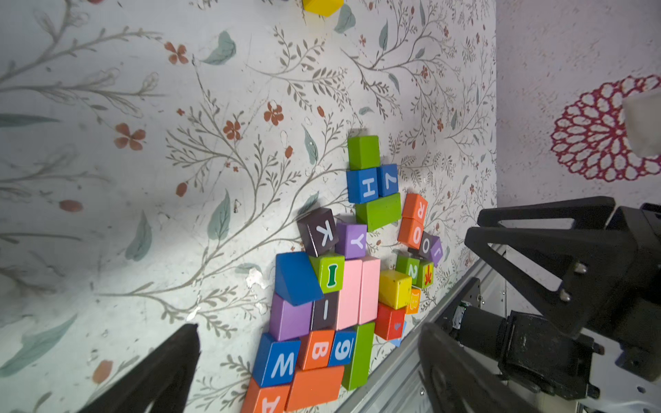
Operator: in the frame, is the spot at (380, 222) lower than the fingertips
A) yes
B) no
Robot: B) no
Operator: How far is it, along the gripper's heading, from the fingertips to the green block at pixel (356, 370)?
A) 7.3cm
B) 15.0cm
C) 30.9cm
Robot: A) 7.3cm
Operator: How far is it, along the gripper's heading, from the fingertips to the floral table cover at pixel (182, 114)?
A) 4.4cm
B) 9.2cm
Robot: B) 9.2cm
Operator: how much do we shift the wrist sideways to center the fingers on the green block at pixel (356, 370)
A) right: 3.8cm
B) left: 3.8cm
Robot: A) right: 3.8cm
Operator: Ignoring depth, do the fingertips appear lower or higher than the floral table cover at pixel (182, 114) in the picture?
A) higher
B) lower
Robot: B) lower
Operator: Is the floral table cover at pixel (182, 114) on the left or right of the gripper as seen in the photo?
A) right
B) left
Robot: B) left
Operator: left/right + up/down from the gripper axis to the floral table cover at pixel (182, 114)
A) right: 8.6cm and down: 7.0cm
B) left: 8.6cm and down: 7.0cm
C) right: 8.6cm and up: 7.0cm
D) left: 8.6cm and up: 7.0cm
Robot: D) left: 8.6cm and up: 7.0cm
